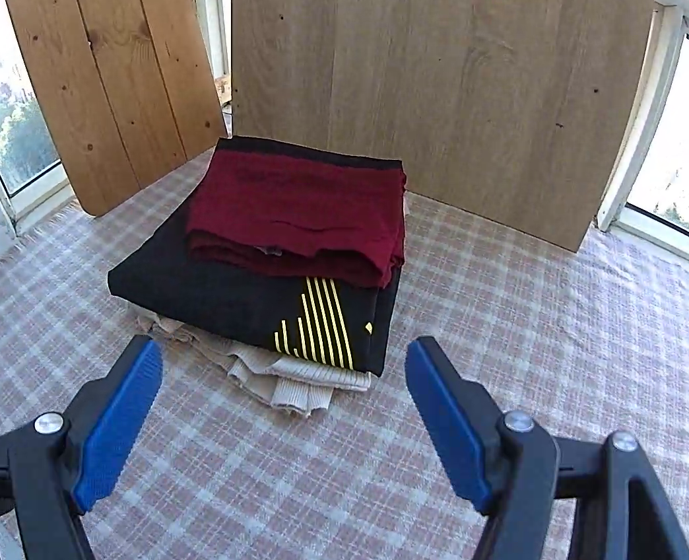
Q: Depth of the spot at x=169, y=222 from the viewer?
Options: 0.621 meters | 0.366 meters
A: 0.366 meters
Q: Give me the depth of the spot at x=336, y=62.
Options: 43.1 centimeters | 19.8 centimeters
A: 43.1 centimeters
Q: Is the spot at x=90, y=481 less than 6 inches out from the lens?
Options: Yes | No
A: Yes
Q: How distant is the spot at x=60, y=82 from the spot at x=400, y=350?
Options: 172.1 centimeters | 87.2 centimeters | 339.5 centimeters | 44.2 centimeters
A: 44.2 centimeters
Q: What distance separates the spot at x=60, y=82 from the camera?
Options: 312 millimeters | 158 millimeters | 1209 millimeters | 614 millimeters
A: 312 millimeters
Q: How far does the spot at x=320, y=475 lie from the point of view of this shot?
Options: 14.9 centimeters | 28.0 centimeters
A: 28.0 centimeters
